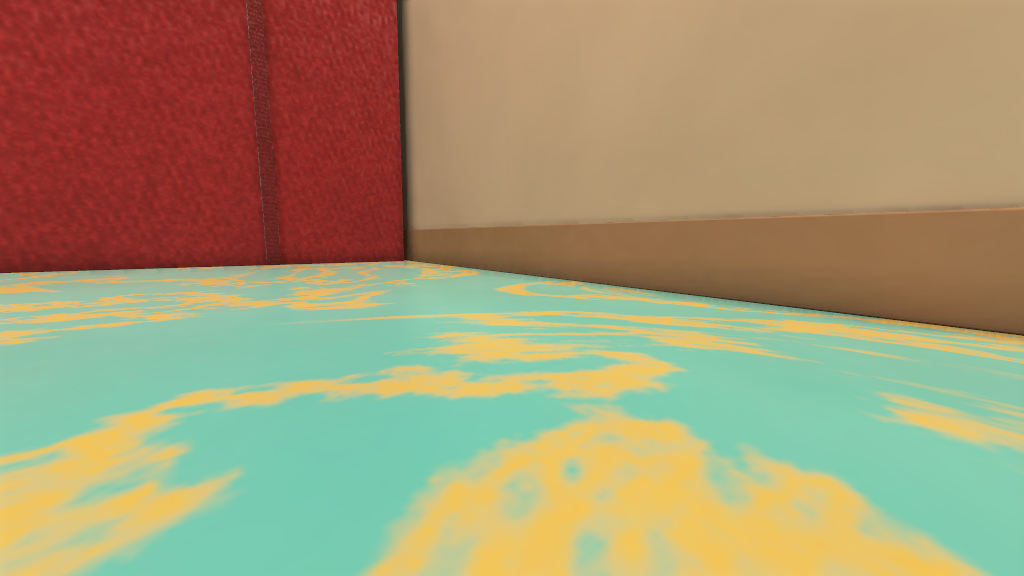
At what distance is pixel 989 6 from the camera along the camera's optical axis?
0.229m

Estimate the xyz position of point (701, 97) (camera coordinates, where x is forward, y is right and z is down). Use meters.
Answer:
(0.364, 0.192, -0.193)

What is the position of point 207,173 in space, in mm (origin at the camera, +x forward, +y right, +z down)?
(660, -560, -211)

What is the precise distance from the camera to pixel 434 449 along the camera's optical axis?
0.319 feet

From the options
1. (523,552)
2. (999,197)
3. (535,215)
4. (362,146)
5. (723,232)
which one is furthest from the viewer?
(362,146)

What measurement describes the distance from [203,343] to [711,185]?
426 mm

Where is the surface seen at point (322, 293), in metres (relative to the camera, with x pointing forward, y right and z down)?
(0.368, -0.194, 0.006)

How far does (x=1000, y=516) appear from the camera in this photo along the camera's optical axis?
75 millimetres

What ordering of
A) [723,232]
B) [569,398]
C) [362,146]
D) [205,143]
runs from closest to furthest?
[569,398]
[723,232]
[205,143]
[362,146]

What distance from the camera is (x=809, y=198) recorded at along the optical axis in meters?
0.305

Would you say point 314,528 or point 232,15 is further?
point 232,15

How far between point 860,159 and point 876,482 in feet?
0.998

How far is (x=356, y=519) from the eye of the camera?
73mm

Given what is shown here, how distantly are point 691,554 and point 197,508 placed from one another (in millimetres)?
99

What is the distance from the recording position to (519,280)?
19.94 inches

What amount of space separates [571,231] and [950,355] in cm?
36.6

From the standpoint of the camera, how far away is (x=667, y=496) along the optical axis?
0.080 m

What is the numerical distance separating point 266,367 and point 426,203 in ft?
2.396

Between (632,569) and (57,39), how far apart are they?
0.946 meters

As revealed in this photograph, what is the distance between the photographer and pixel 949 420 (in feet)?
0.382

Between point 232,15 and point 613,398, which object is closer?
point 613,398

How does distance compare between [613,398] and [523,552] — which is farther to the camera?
[613,398]

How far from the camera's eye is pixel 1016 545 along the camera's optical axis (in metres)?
0.068
